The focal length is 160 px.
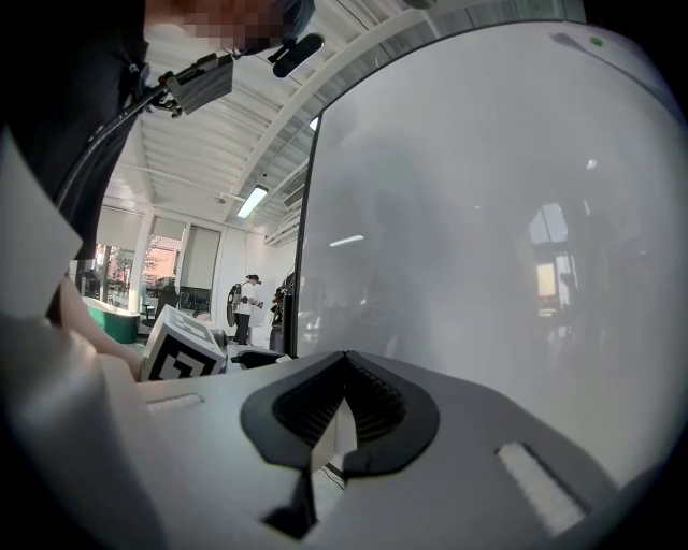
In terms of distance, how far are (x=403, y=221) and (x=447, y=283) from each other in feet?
0.278

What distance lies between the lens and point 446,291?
0.139 meters

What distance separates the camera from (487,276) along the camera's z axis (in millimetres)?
116

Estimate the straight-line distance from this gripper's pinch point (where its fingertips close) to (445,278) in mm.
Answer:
118

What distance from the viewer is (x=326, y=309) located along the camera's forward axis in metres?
0.247

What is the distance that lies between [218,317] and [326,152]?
14.856ft

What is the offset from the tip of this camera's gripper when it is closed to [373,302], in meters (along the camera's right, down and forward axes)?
(0.041, -0.015, 0.086)

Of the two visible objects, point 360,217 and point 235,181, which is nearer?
point 360,217

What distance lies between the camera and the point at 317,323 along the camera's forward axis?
255 mm

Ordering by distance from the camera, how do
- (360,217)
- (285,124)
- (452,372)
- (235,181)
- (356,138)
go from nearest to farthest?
1. (452,372)
2. (360,217)
3. (356,138)
4. (285,124)
5. (235,181)

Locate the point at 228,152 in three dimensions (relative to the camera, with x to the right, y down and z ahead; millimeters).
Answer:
(-1537, -1564, 1574)

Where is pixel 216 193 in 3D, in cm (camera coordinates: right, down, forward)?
(-245.1, -146.5, 244.6)

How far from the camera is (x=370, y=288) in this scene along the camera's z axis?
0.652ft

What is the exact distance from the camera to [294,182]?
2315 mm

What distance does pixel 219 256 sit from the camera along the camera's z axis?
11.334ft

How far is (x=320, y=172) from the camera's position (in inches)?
12.37

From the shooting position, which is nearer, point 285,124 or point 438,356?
point 438,356

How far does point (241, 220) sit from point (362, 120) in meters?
4.278

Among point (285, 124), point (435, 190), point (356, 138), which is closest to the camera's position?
point (435, 190)

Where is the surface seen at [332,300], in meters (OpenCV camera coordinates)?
(-0.019, 0.044, 0.240)

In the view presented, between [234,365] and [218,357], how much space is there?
0.062m

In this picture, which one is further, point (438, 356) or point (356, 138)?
point (356, 138)

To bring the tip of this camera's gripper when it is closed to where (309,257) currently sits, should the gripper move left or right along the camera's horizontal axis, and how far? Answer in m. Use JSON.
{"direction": "left", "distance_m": 0.060}

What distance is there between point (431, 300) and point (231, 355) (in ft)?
0.854

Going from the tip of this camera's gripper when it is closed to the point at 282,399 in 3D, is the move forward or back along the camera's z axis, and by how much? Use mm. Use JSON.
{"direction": "back", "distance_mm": 55}

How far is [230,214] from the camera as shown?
124.11 inches

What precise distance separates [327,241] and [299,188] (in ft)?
7.864
